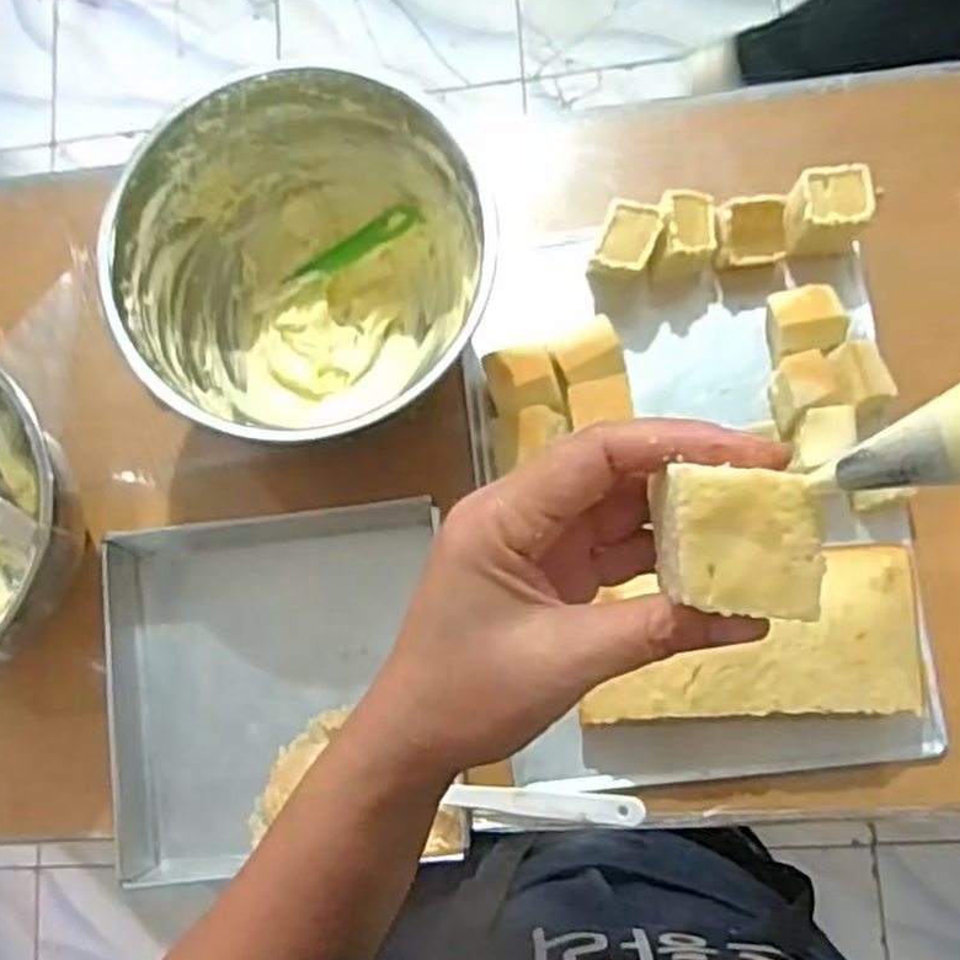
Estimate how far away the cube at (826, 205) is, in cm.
53.6
